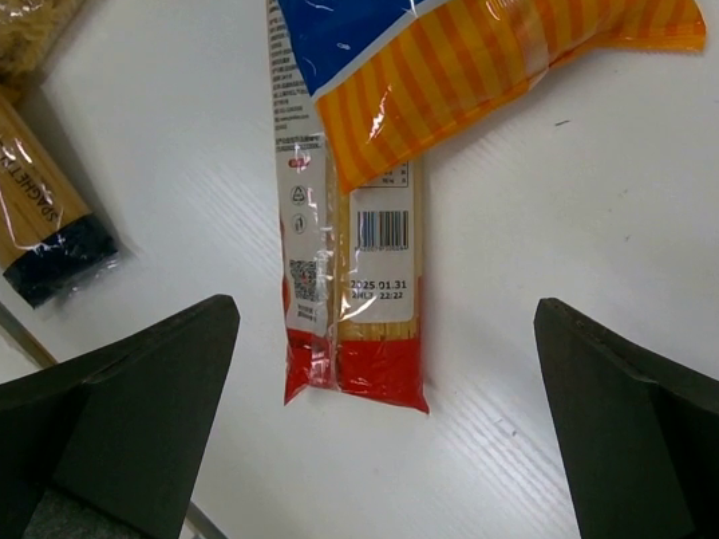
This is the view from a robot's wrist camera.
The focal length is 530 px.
To be in line with the yellow-orange bag at pixel [423, 24], the fingertips should slide 1.3 centimetres right.
In the pointing direction, the distance still to close between the jaws and the yellow-orange bag at pixel [423, 24] is 13.0 centimetres.
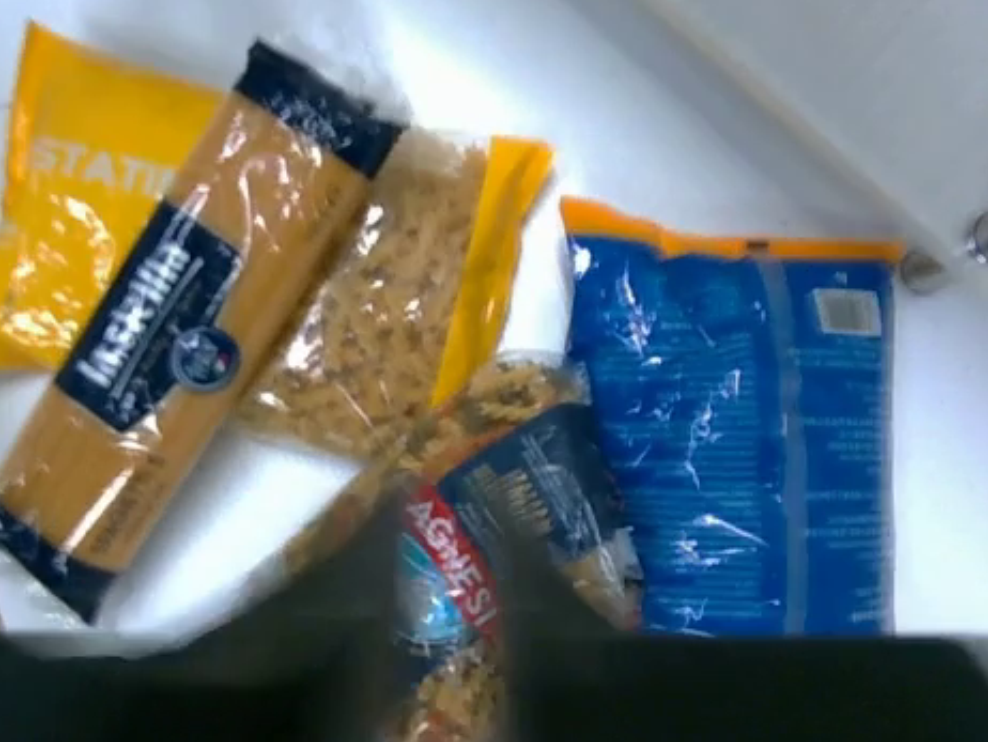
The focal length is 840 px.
To be in line with the yellow bag at pixel [103, 125], the fingertips should slide 18.5 centimetres left.
In the pointing direction, the distance still to close between the jaws and the yellow bag at pixel [103, 125] is 28.6 centimetres.
